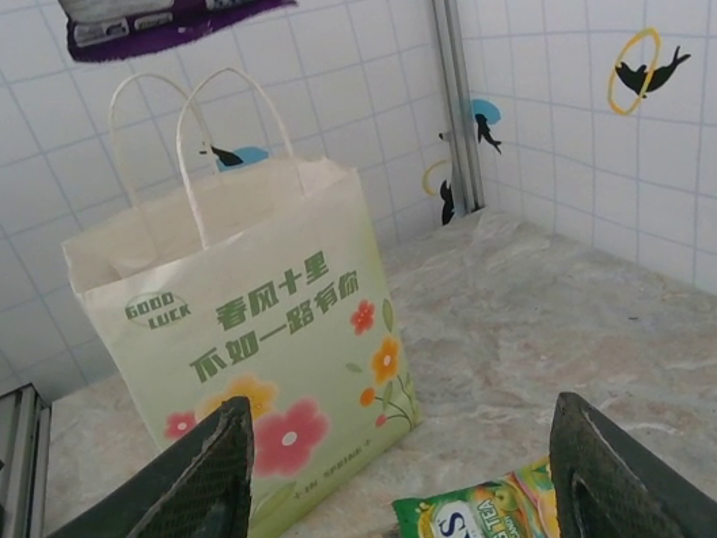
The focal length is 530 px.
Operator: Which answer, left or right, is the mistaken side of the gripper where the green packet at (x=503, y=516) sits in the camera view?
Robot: left
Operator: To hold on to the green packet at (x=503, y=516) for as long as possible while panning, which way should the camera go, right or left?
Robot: right
